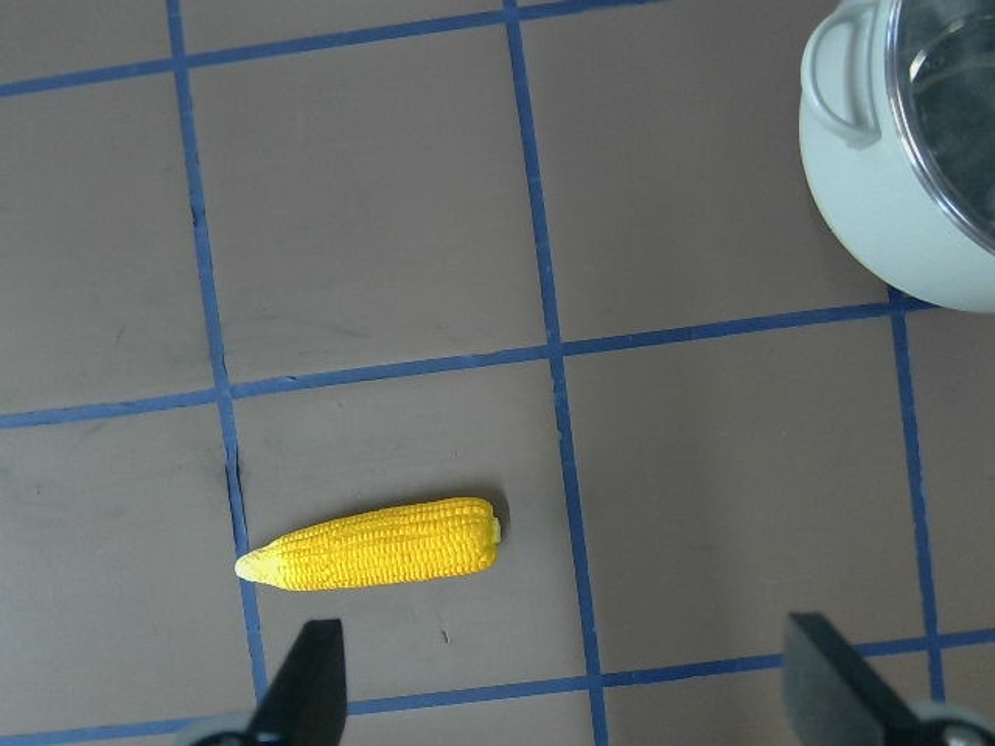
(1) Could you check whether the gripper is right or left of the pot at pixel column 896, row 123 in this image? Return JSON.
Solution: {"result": "left"}
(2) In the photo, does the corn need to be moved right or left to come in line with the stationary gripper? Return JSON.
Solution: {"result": "right"}
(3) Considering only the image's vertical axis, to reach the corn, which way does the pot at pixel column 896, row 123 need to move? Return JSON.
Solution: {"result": "down"}
